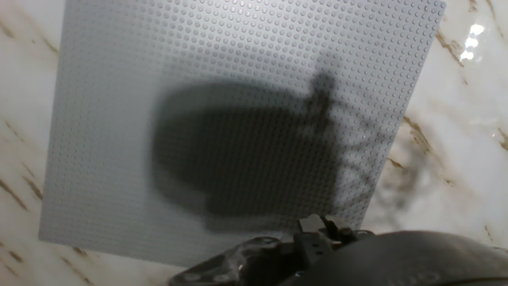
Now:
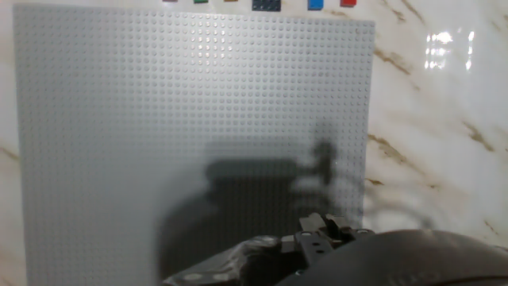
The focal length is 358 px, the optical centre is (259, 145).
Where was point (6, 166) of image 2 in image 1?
[44, 58]
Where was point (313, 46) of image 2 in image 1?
[377, 13]
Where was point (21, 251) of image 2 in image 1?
[44, 144]
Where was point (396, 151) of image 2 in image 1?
[425, 139]
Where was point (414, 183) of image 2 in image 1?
[432, 175]
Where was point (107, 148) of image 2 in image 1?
[147, 65]
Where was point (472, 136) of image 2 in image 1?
[502, 143]
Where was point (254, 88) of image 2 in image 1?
[306, 41]
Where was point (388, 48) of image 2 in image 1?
[451, 35]
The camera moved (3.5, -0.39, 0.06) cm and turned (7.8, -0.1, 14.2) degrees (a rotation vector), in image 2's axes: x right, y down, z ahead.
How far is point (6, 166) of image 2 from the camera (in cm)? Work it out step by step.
Same point in image 1: (44, 58)
Lens distortion: small
Corrected for the turn = (44, 58) rotated by (-7.8, 0.1, -14.2) degrees = (39, 162)
Shift in x = 39 - 6 = 33 px
Pixels from centre = 39 - 259 = -220 px
Depth = (focal length * move right - pixels from centre * move ahead) / shift = (358 * 3.5 - (-220) * 0.06) / 33 = (1253 - (-13.2)) / 33 = 1266.2 / 33 = 38.4 cm
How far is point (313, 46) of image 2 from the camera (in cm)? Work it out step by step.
Same point in image 1: (377, 13)
Lens distortion: small
Corrected for the turn = (377, 13) rotated by (-7.8, 0.1, -14.2) degrees = (344, 42)
Shift in x = 344 - 313 = 31 px
Pixels from centre = 344 - 259 = 85 px
Depth = (focal length * move right - pixels from centre * move ahead) / shift = (358 * 3.5 - 85 * 0.06) / 31 = (1253 - 5.1) / 31 = 1247.9 / 31 = 40.3 cm
